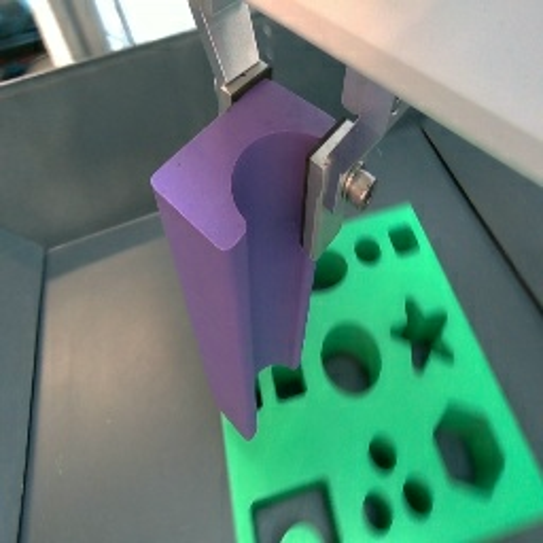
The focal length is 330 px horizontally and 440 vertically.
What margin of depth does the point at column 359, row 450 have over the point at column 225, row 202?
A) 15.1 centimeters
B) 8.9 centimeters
A

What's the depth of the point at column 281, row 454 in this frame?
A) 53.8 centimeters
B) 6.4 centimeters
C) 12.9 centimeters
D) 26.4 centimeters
D

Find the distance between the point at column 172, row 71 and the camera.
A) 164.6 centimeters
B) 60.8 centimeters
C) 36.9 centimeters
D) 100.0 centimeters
C

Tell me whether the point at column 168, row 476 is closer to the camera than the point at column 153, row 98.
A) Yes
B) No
A

